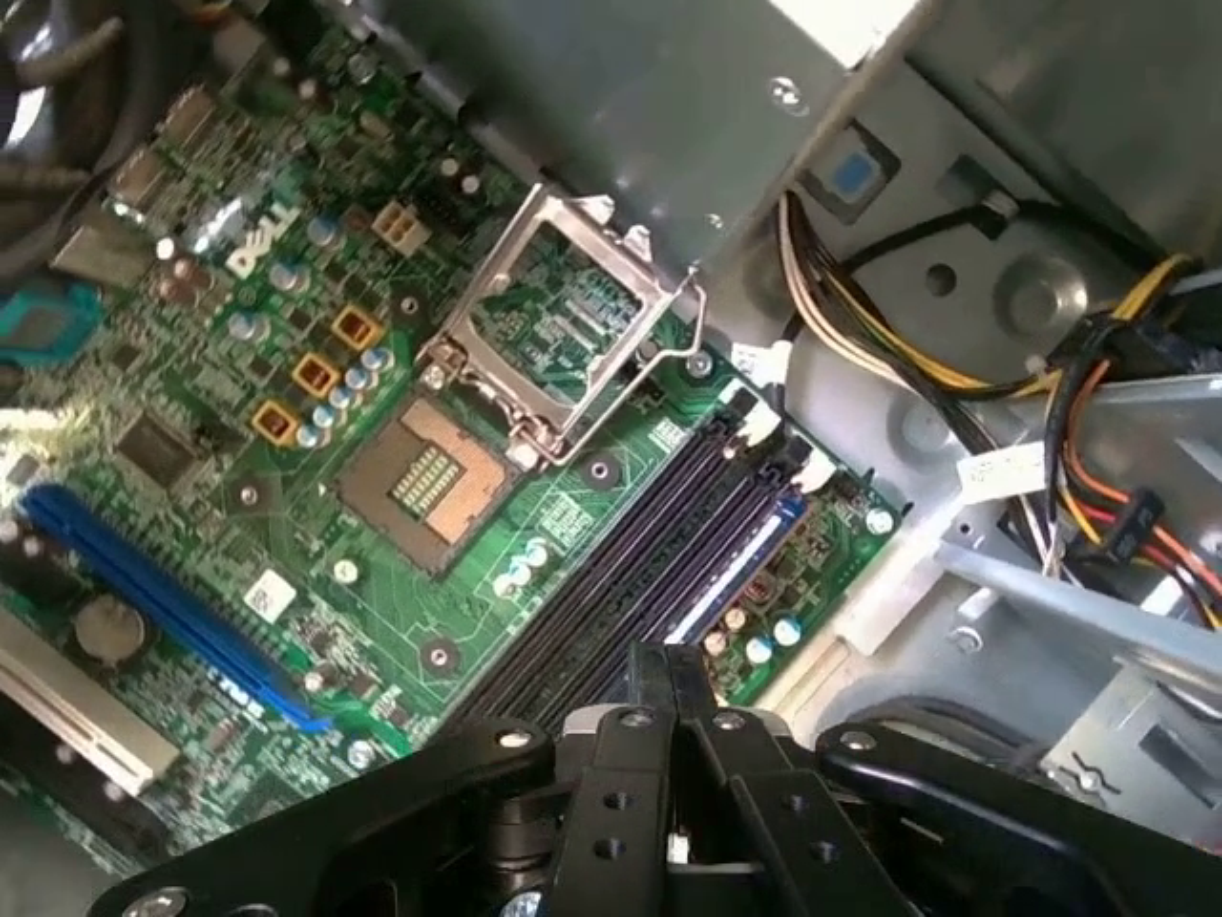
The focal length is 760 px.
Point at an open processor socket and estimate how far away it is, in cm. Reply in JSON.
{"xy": [447, 469], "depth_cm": 22.6}
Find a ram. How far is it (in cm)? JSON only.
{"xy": [741, 553], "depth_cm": 21.2}
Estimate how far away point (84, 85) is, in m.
0.152
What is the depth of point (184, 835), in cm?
23.2
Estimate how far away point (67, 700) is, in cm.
21.9
